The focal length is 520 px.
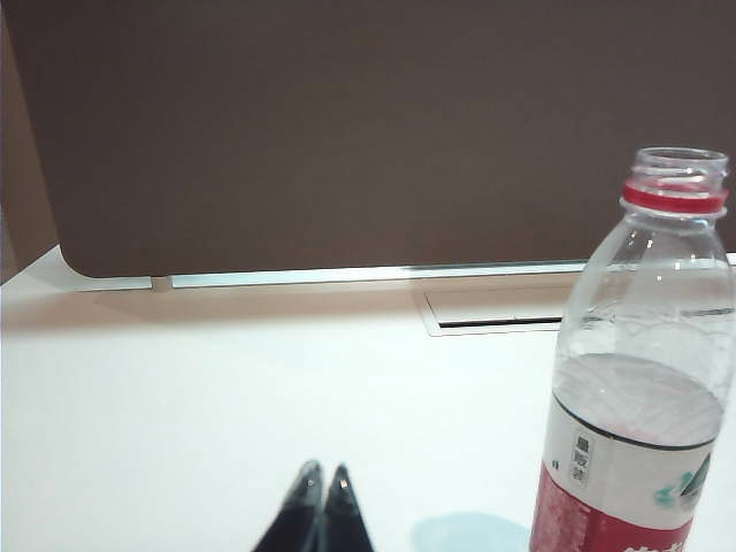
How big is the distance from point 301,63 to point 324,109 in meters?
0.05

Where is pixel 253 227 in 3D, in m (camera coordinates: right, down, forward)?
(-0.145, -0.059, 0.608)

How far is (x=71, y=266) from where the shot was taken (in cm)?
61.3

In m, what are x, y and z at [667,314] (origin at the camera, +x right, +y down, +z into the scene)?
(0.100, 0.013, 0.182)

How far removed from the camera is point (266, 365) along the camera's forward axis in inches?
18.91

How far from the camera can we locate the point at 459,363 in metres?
0.48

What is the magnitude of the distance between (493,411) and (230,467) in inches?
7.98

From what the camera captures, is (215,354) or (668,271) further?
(215,354)

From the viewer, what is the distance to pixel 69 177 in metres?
0.57

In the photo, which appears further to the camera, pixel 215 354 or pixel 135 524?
pixel 215 354

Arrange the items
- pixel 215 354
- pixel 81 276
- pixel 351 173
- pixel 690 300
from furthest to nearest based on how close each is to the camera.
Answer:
pixel 81 276, pixel 351 173, pixel 215 354, pixel 690 300

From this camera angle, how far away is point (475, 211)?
2.044 feet

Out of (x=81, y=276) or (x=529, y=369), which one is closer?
(x=529, y=369)

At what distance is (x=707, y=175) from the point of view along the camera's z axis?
17.2 centimetres

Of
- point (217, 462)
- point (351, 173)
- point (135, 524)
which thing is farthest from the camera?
point (351, 173)

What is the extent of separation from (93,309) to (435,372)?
0.39m

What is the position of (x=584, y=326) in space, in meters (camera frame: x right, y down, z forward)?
(0.079, 0.019, 0.199)

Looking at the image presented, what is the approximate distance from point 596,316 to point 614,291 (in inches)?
0.46

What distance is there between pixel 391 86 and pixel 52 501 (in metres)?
0.46

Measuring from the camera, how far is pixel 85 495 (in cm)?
33.6

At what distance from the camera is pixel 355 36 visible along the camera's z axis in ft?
1.72

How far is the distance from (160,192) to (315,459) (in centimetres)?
36.7

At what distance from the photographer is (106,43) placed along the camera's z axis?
51.0 cm
